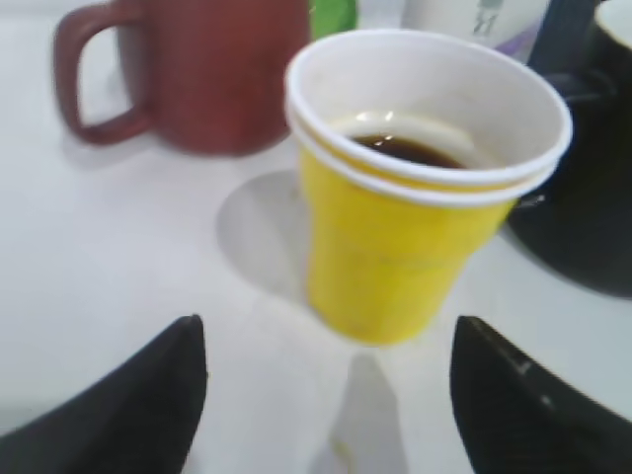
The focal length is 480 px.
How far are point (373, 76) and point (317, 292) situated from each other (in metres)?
0.072

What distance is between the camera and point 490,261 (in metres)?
0.193

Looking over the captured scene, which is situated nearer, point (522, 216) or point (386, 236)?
point (386, 236)

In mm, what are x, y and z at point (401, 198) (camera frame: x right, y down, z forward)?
(19, -5, 107)

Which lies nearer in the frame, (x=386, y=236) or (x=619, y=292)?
(x=386, y=236)

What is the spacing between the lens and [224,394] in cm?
14.3

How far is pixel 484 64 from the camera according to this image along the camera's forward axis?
0.140 meters

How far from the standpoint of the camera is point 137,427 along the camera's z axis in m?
0.077

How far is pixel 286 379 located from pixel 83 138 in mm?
128

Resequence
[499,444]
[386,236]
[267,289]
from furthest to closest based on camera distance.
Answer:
1. [267,289]
2. [386,236]
3. [499,444]

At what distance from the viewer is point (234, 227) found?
195mm

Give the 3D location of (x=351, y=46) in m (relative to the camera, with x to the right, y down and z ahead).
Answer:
(0.011, -0.053, 0.148)

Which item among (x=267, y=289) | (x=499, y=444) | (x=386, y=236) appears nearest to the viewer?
(x=499, y=444)

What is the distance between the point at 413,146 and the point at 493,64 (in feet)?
0.105

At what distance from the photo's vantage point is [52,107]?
0.250 meters

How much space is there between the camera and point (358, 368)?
15.2 centimetres

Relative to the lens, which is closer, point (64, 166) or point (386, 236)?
point (386, 236)

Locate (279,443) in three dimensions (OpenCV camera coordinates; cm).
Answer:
(-1.0, 6.1, 13.3)

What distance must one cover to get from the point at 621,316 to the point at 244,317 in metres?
0.136

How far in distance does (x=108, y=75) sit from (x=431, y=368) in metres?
0.237

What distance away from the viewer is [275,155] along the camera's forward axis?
23.5 cm

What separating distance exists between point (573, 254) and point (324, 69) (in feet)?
0.386

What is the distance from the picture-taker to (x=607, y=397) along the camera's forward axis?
0.153 m
